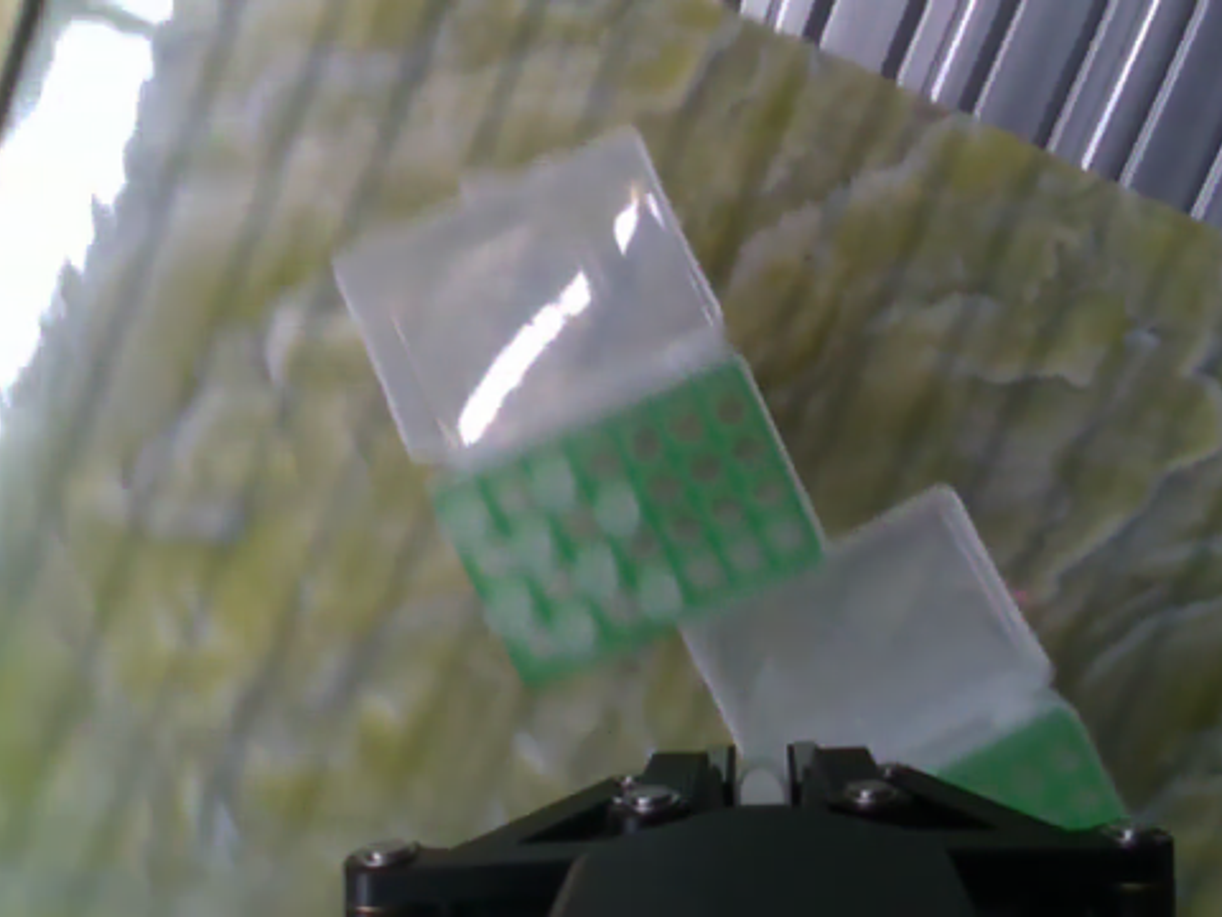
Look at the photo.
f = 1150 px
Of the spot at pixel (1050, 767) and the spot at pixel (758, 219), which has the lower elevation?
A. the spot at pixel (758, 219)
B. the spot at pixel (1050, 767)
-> A
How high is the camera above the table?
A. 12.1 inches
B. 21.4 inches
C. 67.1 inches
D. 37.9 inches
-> B
